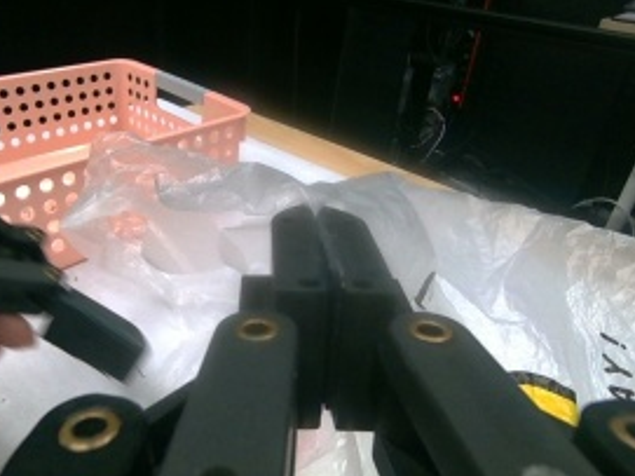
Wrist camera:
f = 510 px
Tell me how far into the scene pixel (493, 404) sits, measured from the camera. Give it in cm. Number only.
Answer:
6.0
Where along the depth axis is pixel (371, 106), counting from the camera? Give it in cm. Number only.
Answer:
164.7
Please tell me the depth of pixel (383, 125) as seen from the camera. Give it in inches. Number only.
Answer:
69.0
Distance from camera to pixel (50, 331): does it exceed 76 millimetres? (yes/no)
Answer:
Yes
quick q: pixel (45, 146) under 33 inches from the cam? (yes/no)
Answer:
Yes
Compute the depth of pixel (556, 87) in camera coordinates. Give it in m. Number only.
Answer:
1.670
